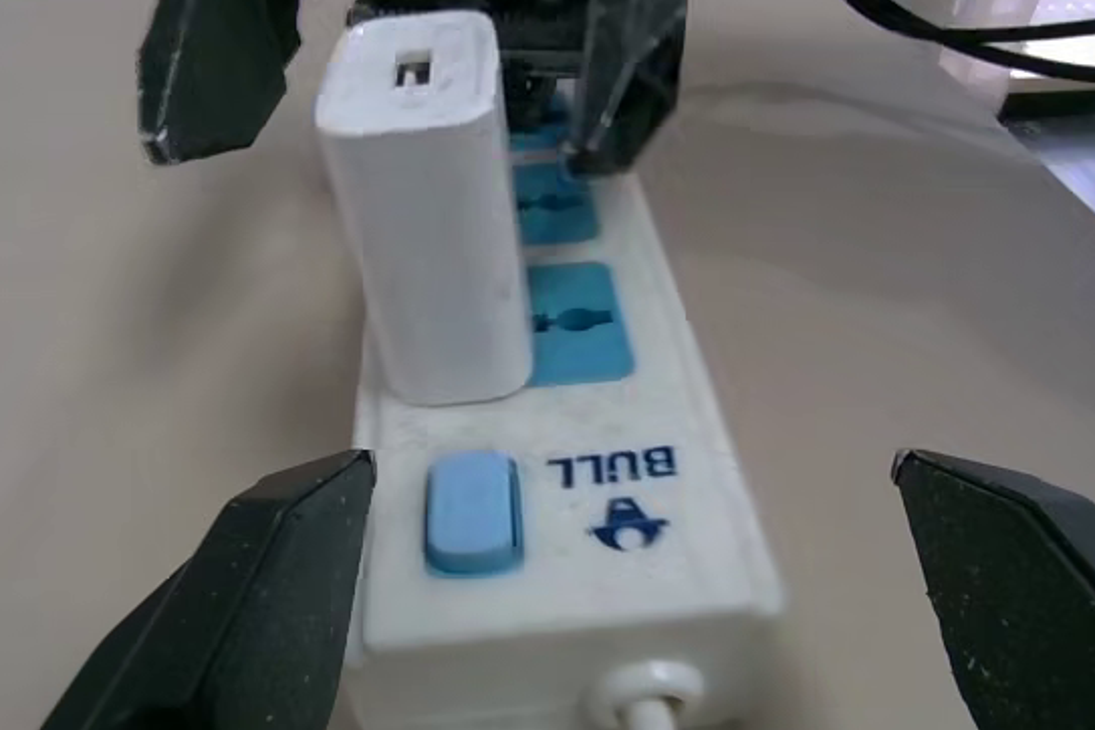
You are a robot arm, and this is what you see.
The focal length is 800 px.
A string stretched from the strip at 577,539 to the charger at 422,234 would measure 46 millimetres.
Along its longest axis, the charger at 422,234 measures 58 millimetres.
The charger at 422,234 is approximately 23 millimetres in width.
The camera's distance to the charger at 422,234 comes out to 106 millimetres.
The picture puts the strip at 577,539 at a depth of 110 millimetres.
